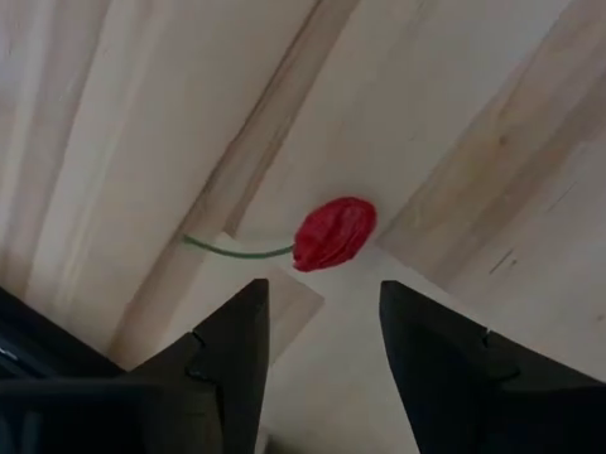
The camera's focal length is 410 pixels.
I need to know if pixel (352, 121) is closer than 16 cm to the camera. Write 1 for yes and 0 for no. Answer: 1
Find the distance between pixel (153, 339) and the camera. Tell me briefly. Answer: 17.8 cm, roughly.
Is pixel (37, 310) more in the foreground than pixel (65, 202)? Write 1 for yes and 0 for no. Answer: 0
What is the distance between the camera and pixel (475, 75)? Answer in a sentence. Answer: Pixel (475, 75) sits about 11.0 cm away.
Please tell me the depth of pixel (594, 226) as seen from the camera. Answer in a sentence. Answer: The depth is 11.8 cm.
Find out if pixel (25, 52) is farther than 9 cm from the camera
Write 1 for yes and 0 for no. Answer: 1
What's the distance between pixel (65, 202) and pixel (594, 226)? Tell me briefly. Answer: roughly 18.2 cm
